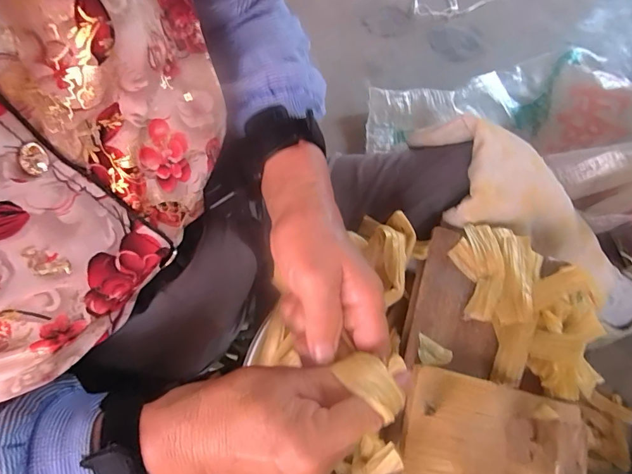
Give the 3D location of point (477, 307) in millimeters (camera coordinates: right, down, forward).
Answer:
(153, 67, 353)

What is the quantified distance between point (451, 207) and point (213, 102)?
25.2 centimetres

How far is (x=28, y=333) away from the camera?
7.59 inches

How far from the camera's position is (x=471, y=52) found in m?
0.915

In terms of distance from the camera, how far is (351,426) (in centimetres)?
20.2

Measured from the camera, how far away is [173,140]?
240 millimetres

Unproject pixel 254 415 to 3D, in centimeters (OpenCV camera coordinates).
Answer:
(-3.3, 9.7, 21.0)

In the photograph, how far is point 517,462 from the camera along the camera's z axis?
0.949ft

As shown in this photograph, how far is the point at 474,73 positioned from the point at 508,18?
11.21 inches

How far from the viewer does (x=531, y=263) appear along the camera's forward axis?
1.191 ft

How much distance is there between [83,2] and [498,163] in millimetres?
354

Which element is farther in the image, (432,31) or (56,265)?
(432,31)

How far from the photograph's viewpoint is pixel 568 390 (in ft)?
1.024

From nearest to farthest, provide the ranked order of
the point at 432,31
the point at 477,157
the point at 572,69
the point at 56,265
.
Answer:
the point at 56,265 → the point at 477,157 → the point at 572,69 → the point at 432,31

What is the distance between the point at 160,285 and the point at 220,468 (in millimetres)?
134

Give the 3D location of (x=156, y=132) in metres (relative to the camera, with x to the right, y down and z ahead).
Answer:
(-0.088, -0.058, 0.233)

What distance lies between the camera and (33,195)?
194mm

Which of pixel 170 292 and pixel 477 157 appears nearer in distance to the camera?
pixel 170 292

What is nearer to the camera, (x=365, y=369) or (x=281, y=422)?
(x=281, y=422)

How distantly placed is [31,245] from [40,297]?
0.081 ft

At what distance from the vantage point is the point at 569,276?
13.53 inches

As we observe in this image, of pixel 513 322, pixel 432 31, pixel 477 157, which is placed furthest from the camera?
pixel 432 31

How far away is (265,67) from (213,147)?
2.79 inches
